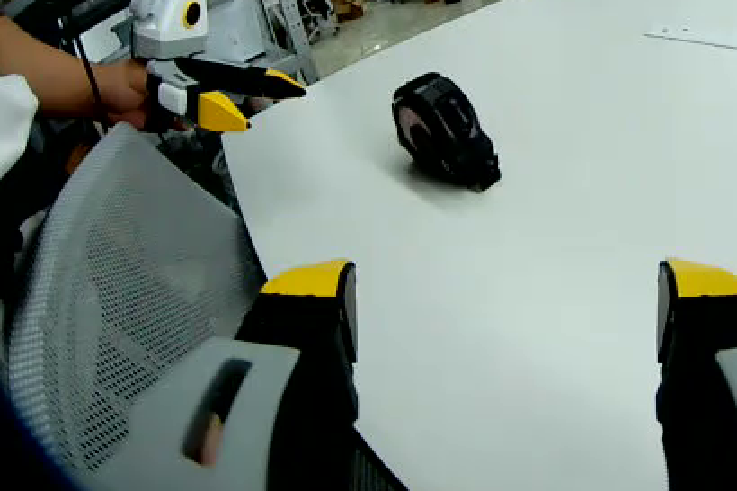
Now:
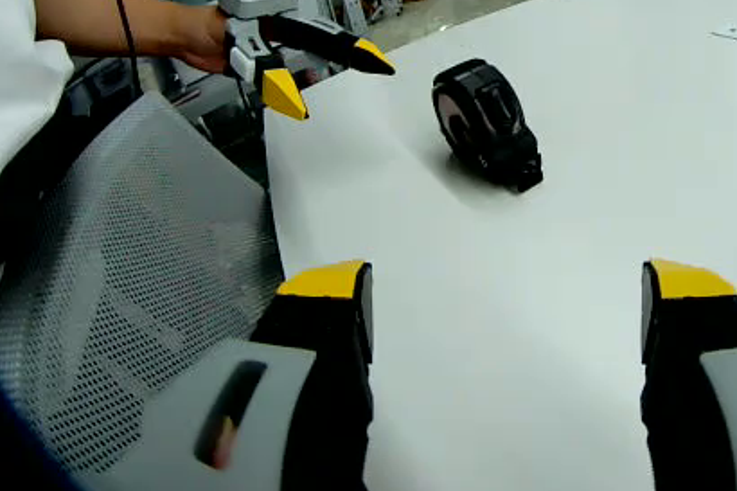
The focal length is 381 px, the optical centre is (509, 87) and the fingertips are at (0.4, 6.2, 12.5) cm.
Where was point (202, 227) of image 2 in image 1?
[187, 251]
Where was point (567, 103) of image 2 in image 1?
[519, 107]
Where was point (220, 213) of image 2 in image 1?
[200, 237]
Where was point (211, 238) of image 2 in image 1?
[196, 261]
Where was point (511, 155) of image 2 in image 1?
[470, 157]
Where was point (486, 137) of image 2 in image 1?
[447, 143]
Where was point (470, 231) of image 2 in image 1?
[440, 230]
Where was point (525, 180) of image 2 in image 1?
[485, 179]
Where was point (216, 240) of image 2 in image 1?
[201, 263]
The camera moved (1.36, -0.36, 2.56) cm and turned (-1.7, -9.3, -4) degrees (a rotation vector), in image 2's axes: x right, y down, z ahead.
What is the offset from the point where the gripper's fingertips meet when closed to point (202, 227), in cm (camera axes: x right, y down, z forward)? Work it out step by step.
Same point in image 1: (187, 251)
Lens distortion: too large to triangulate
Depth ≈ 19.7 cm
Right of the camera ≈ -22.6 cm
Down from the camera ≈ 10.3 cm
Offset = (right, down, depth) - fingertips = (-22.6, 10.3, 19.7) - (0.4, 6.2, 12.5) = (-23.0, 4.1, 7.2) cm
Would the fingertips close on that exact spot? no
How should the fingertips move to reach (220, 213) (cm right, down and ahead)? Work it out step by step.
Same point in image 1: (200, 237)
Lens distortion: too large to triangulate
Depth ≈ 23.4 cm
Right of the camera ≈ -23.9 cm
Down from the camera ≈ 10.4 cm
Offset = (right, down, depth) - fingertips = (-23.9, 10.4, 23.4) - (0.4, 6.2, 12.5) = (-24.3, 4.2, 10.9) cm
Would the fingertips close on that exact spot? no
